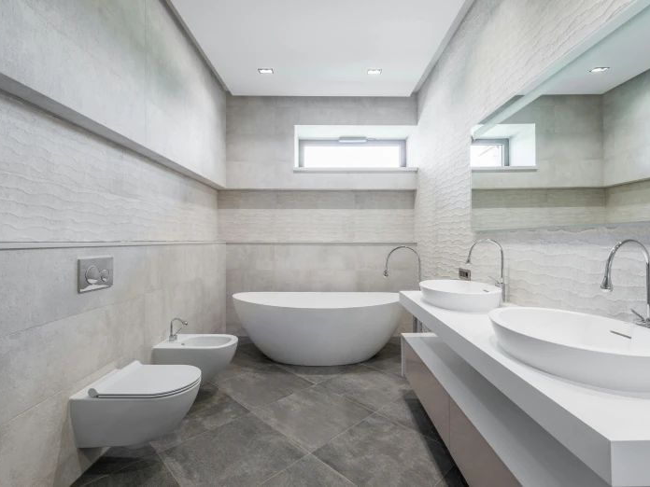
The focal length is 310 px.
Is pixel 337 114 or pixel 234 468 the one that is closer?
pixel 234 468

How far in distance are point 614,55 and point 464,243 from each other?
4.55 ft

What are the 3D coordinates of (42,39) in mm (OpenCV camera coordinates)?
(-1137, -821, 1223)

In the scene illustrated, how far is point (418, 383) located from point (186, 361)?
1.56 meters

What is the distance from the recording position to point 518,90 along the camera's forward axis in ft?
5.47

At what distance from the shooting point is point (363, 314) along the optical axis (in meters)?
2.58

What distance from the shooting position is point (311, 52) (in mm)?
2626

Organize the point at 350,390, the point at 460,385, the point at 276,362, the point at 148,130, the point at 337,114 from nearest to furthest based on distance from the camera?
1. the point at 460,385
2. the point at 148,130
3. the point at 350,390
4. the point at 276,362
5. the point at 337,114

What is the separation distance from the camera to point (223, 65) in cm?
284

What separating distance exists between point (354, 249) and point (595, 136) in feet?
8.25

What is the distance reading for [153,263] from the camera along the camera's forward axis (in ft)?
6.95

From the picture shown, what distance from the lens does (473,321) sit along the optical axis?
1.41m

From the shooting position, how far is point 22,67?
1.14 m

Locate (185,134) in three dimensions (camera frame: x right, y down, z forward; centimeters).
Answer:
(-113, -88, 247)

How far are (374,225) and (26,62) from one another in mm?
3050

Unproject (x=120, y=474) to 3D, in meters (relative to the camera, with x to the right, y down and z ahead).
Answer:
(-1.01, 1.14, 1.50)

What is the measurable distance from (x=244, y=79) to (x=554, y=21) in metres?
2.58

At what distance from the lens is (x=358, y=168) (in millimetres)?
3529

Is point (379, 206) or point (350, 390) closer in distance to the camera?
point (350, 390)

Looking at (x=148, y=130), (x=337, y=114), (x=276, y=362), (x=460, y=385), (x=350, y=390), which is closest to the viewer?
(x=460, y=385)

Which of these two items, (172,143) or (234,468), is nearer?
(234,468)

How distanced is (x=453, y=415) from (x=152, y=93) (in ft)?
8.30

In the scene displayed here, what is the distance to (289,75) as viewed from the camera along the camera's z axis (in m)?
2.98
